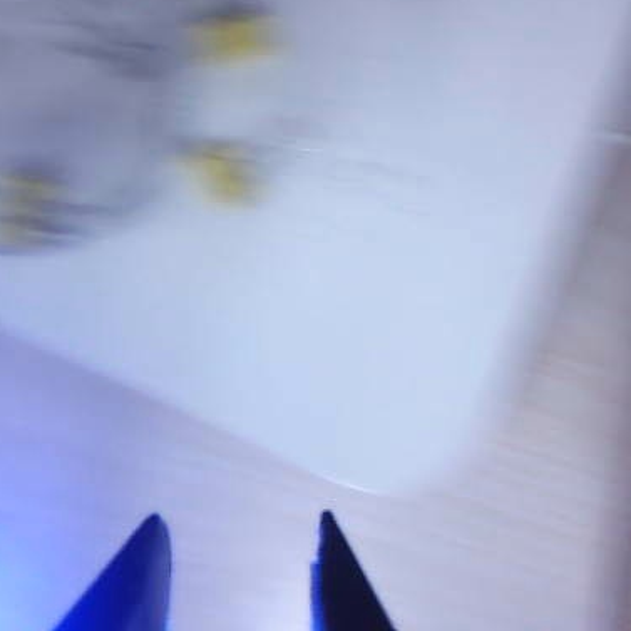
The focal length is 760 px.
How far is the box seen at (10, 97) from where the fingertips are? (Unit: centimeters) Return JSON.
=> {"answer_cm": 23.7}
